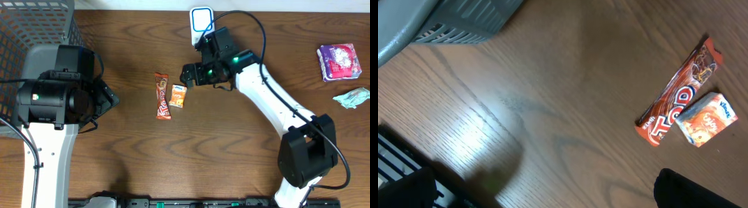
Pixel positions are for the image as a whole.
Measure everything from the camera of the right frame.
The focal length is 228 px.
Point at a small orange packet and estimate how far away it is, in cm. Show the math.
Pixel: (710, 119)
Edges: (684, 134), (728, 102)
Apparent size = sqrt((728 - 684)**2 + (134 - 102)**2) = 54 px
Physical size ~ 7.8 cm
Depth = focal length * physical size / apparent size = 228 * 7.8 / 54 = 32.9 cm
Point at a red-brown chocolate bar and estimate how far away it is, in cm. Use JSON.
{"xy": [679, 93], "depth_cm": 34.2}
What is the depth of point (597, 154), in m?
0.376
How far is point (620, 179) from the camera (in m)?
0.380
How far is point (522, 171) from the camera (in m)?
0.379
